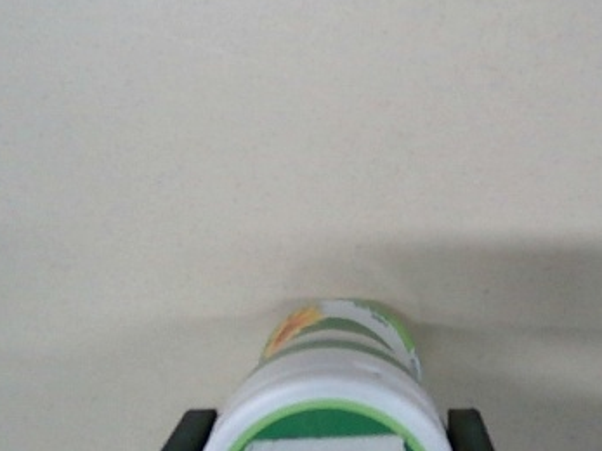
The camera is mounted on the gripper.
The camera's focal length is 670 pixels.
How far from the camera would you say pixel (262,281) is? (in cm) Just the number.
22.8

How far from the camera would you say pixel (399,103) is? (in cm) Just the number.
21.2

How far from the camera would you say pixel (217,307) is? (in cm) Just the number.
23.1

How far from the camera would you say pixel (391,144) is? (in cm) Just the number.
21.4

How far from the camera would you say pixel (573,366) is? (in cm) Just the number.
21.3

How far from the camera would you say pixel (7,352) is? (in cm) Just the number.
24.6

